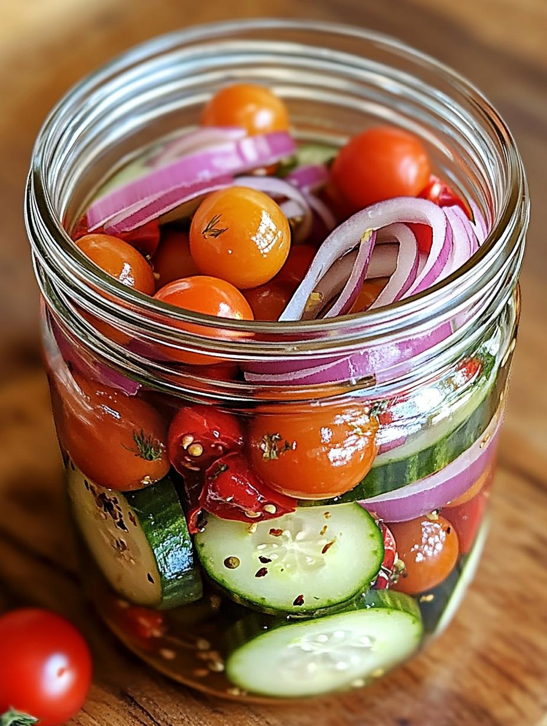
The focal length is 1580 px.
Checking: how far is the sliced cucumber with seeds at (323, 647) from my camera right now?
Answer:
~32 cm.
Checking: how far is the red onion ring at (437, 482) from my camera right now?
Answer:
~31 cm.
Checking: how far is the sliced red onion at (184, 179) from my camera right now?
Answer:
~33 cm.
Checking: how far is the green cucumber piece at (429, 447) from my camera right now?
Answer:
~30 cm.
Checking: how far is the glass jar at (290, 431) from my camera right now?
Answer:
~29 cm.
